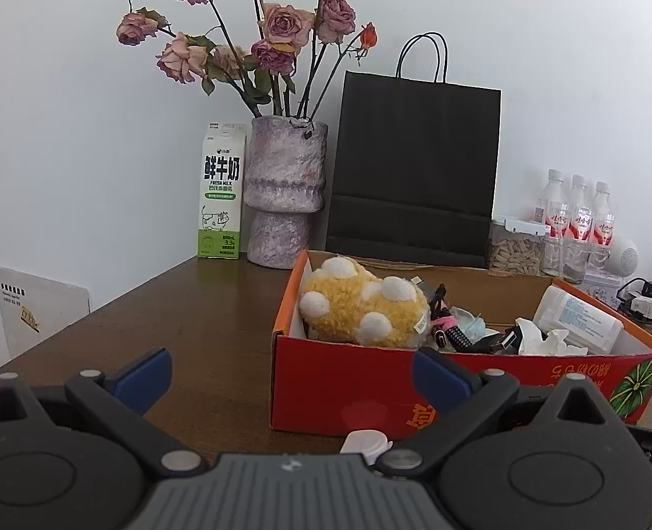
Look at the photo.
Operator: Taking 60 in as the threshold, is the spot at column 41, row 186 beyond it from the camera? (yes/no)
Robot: no
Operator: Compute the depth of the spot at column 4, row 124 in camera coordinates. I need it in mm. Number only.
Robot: 706
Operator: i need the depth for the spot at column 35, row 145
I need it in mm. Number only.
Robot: 711
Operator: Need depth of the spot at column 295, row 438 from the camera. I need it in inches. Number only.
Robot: 8.8
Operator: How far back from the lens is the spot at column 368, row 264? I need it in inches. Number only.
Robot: 16.7
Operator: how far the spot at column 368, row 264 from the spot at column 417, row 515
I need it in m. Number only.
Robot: 0.380
